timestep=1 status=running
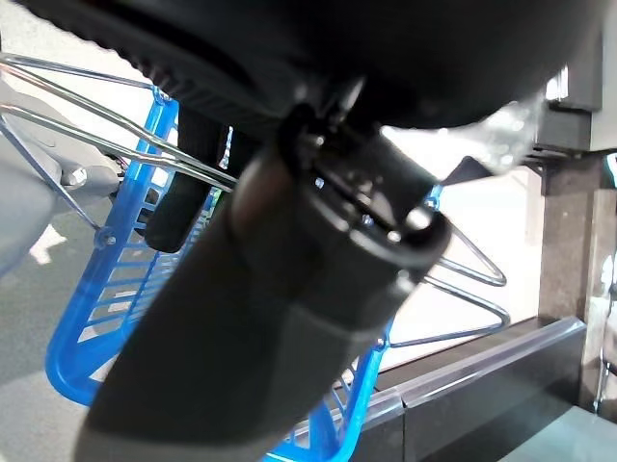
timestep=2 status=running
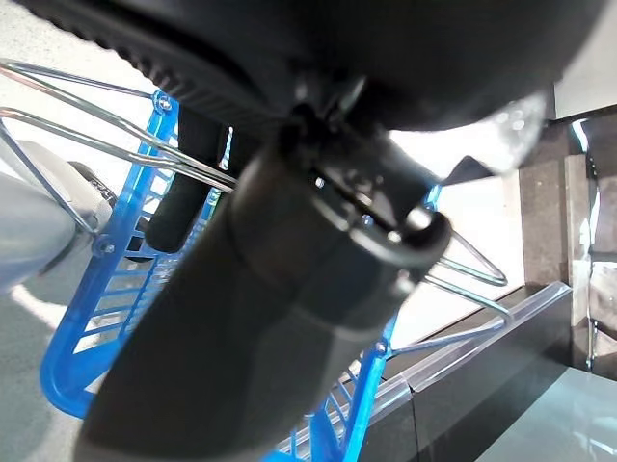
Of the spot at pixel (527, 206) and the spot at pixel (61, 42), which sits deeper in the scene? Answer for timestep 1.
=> the spot at pixel (527, 206)
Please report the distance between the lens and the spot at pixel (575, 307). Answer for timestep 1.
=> about 101.2 centimeters
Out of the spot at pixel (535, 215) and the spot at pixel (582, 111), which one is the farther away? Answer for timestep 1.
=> the spot at pixel (535, 215)
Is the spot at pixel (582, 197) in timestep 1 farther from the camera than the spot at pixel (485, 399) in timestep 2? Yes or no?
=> yes
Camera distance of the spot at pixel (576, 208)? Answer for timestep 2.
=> about 101.9 centimeters
